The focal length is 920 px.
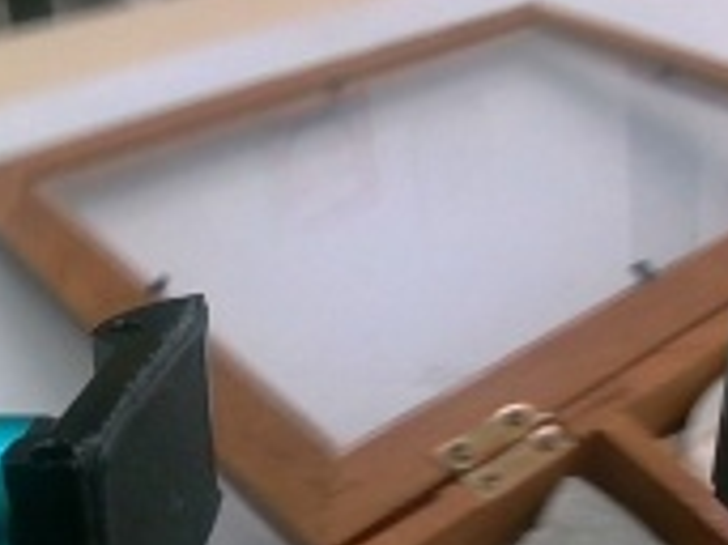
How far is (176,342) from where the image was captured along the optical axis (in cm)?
9.5

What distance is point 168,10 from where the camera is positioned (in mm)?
433

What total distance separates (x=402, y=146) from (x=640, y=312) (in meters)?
0.153

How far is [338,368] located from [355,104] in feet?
0.450

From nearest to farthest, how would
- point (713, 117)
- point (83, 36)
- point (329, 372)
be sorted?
1. point (329, 372)
2. point (713, 117)
3. point (83, 36)

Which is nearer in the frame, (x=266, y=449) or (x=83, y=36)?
(x=266, y=449)

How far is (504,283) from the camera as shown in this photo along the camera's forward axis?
0.291m

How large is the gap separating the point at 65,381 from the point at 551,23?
0.839 ft

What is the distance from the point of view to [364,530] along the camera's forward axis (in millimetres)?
160

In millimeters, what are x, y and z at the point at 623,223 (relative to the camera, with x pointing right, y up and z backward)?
(90, 17, -321)

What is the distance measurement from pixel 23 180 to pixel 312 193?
0.304 feet

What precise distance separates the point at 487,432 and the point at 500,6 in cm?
31.2

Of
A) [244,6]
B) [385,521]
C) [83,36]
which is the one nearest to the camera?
[385,521]

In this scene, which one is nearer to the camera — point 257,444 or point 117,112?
point 257,444

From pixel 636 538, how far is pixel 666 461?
0.056 feet

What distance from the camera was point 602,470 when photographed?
180mm

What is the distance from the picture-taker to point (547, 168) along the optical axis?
1.126ft

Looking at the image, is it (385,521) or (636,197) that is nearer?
(385,521)

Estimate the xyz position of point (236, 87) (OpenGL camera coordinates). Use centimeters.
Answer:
(-4.6, 6.6, -34.2)

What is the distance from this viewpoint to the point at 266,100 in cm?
33.7

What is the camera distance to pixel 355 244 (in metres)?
0.301

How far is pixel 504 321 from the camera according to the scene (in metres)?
0.277

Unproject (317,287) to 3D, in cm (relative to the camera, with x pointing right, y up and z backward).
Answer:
(-1.4, -0.5, -28.3)
